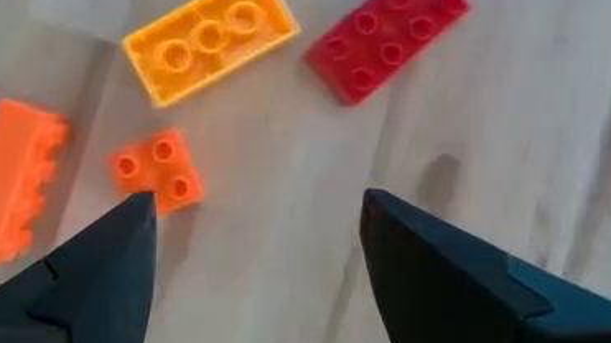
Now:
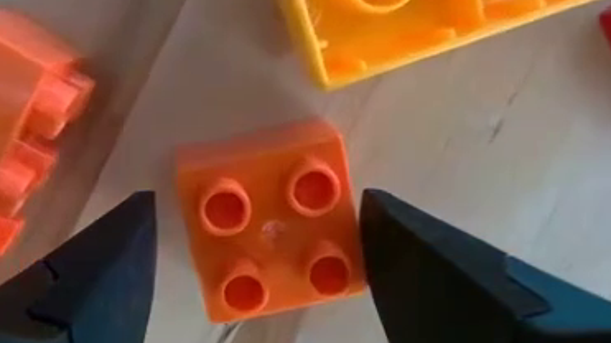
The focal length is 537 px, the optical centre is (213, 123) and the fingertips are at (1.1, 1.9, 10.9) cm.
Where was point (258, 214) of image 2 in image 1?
[141, 166]
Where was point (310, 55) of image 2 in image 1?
[148, 93]
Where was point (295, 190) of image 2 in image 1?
[155, 152]
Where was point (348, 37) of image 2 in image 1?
[170, 83]
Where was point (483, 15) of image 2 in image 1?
[223, 65]
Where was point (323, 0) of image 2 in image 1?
[152, 71]
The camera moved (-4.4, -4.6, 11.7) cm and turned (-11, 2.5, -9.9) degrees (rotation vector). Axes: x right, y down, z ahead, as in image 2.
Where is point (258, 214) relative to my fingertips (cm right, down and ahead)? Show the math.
Match in image 1: (141, 166)
Lens distortion: small
Corrected for the turn = (141, 166) rotated by (11, -2.5, 9.9) degrees = (119, 48)
Parallax in y = 48 − 214 = -166 px
Pixels from centre = 48 − 123 = -75 px
Depth = (focal length × move down − pixels from centre × move ahead) / parallax = (537 × (-4.6) − (-75) × 11.7) / (-166) = (-2470.2 − (-877.5)) / (-166) = -1592.7 / (-166) = 9.6 cm
Right of the camera = (x − centre x) × depth / focal length = (258 − 213) × 9.6 / 537 = 0.8 cm
Down from the camera = (y − centre y) × depth / focal length = (214 − 123) × 9.6 / 537 = 1.6 cm
Offset = (right, down, depth) − fingertips = (0.8, 1.6, 9.6) − (1.1, 1.9, 10.9) = (-0.3, -0.3, -1.3) cm
Between the fingers? yes
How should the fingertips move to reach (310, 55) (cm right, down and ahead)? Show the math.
Match in image 1: (148, 93)
Lens distortion: small
Corrected for the turn = (148, 93) rotated by (11, -2.5, 9.9) degrees = (137, -26)
Parallax in x = 137 − 310 = -173 px
Pixels from centre = 137 − 213 = -76 px
Depth = (focal length × move right − pixels from centre × move ahead) / parallax = (537 × (-4.4) − (-76) × 11.7) / (-173) = (-2362.8 − (-889.2)) / (-173) = -1473.6 / (-173) = 8.5 cm
Right of the camera = (x − centre x) × depth / focal length = (310 − 213) × 8.5 / 537 = 1.5 cm
Down from the camera = (y − centre y) × depth / focal length = (55 − 123) × 8.5 / 537 = -1.1 cm
Offset = (right, down, depth) − fingertips = (1.5, -1.1, 8.5) − (1.1, 1.9, 10.9) = (0.4, -3.0, -2.4) cm
Between the fingers? no
